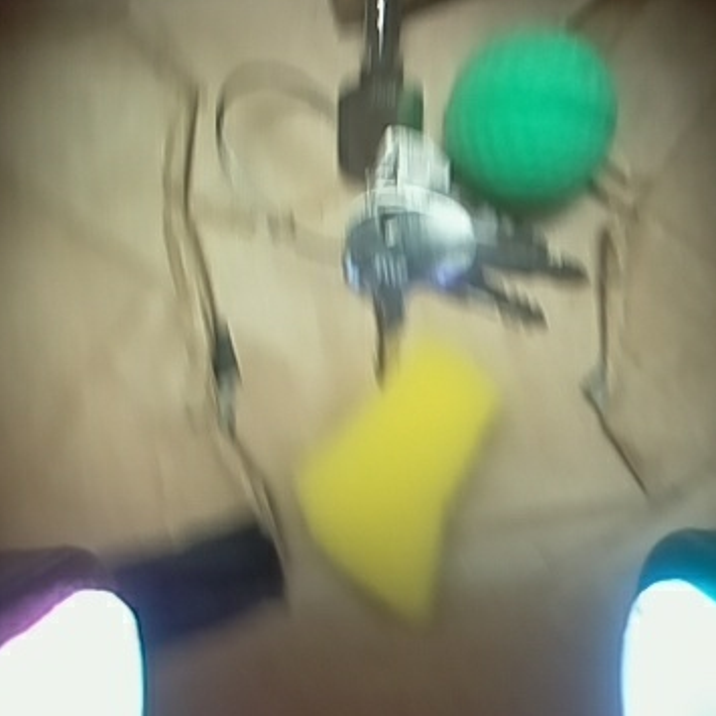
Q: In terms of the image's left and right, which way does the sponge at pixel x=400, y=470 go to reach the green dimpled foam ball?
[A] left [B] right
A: B
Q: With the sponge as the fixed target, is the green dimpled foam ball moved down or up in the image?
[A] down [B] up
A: A
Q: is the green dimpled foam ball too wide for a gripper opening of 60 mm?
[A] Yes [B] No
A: B
